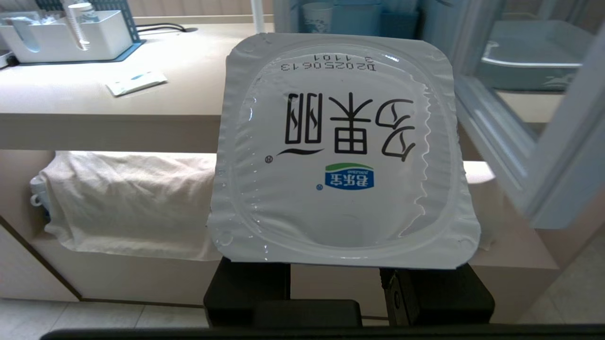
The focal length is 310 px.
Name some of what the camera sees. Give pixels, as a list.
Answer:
- cup (342, 151)

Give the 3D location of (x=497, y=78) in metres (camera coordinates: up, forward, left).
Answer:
(0.199, 0.665, -0.426)

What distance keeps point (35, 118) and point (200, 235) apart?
0.51m

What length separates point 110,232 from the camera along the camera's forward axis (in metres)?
1.01

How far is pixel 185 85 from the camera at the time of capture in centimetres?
73.6

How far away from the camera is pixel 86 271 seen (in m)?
1.09

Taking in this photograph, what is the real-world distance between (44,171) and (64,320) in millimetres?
647

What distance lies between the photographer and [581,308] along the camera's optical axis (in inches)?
46.84

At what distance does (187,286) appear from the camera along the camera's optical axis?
111.8 cm

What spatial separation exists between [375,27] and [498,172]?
534 mm

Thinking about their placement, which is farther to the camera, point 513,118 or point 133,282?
point 133,282

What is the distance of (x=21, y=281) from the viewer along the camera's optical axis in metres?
1.15

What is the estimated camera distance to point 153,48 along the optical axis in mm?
955

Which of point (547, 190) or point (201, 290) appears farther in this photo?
point (201, 290)

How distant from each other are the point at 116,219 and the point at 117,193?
0.308 feet

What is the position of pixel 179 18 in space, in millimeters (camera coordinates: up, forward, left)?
(579, 1166, 473)

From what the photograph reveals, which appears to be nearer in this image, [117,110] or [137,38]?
[117,110]

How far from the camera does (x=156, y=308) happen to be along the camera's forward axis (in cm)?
123.8
